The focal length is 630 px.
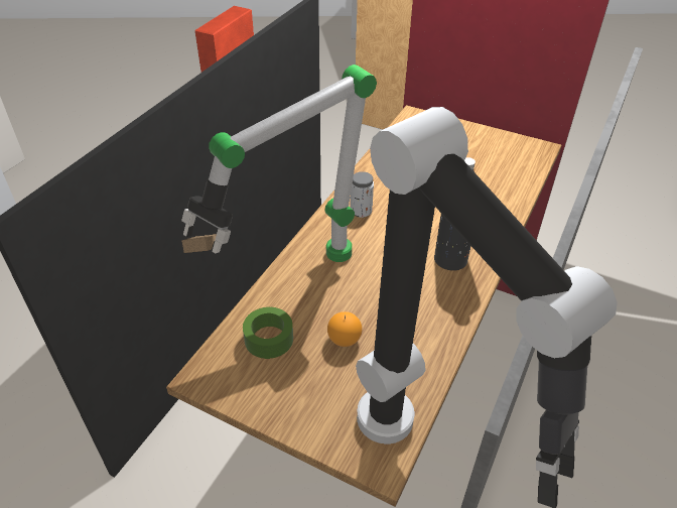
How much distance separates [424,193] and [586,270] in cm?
24.3

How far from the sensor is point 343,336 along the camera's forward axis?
1409 mm

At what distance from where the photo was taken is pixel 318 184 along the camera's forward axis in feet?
8.845

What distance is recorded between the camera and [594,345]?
238.8cm

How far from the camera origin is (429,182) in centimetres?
83.0

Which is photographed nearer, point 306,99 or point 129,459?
point 306,99

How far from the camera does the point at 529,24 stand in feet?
6.175

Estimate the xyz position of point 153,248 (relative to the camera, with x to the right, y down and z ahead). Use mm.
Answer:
(-524, -16, 1772)

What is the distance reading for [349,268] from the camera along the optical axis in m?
1.644

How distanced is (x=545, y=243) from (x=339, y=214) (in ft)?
5.075

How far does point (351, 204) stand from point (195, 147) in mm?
475

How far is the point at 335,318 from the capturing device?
142.8 centimetres

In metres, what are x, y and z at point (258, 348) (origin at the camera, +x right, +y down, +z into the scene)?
(-0.179, 0.211, 1.407)

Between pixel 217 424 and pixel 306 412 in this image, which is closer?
pixel 306 412

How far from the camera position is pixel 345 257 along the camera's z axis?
1648 millimetres

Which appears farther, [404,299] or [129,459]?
[129,459]

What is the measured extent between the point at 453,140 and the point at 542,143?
4.485 feet

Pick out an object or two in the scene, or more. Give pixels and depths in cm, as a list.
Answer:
- box (198, 243): 133.7 cm
- jar (362, 194): 173.1 cm
